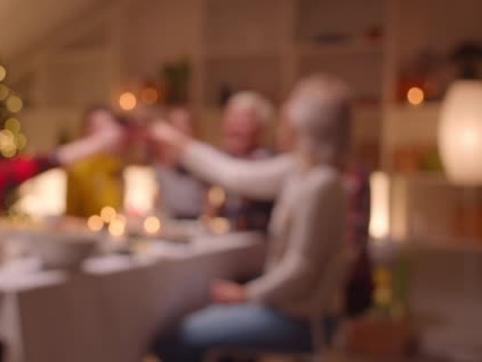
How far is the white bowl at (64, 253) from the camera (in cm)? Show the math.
Edges: (29, 246), (97, 249)
True size ~ 17.0 cm
Size in pixels = sqrt((97 - 29)**2 + (249 - 246)**2) = 68 px
Focal length ~ 860 px
Depth = focal length * true size / size in pixels = 860 * 17.0 / 68 = 215.0 cm
